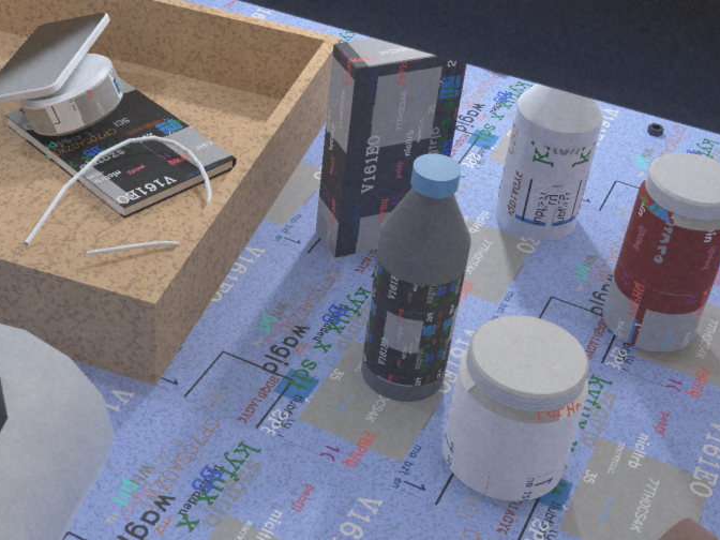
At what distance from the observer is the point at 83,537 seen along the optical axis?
72.8 centimetres

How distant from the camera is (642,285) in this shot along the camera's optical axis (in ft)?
2.878

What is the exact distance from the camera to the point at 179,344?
861 millimetres

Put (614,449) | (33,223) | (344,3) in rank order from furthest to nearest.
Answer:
1. (33,223)
2. (614,449)
3. (344,3)

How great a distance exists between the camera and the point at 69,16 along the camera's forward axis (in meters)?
1.151

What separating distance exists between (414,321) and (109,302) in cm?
20.2

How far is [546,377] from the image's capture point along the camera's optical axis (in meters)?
0.737

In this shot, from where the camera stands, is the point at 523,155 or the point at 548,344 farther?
the point at 523,155

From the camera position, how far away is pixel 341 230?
37.28 inches

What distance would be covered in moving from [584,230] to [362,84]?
10.45 inches

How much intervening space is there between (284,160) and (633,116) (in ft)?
1.227

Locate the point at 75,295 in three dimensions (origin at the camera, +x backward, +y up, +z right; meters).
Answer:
(-0.805, -0.017, -0.190)

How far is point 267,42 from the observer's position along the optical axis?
110.3 centimetres

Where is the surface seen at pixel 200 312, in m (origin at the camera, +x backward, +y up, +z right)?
(-0.891, -0.031, -0.118)

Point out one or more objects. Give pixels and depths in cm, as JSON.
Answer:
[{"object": "bottle", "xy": [548, 163], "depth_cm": 96.2}, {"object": "book", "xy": [134, 163], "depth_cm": 101.3}, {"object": "jar", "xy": [515, 407], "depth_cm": 73.1}, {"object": "box", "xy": [380, 135], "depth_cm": 90.4}]

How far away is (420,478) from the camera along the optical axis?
2.603 ft

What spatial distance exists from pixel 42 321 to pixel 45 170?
0.221 metres
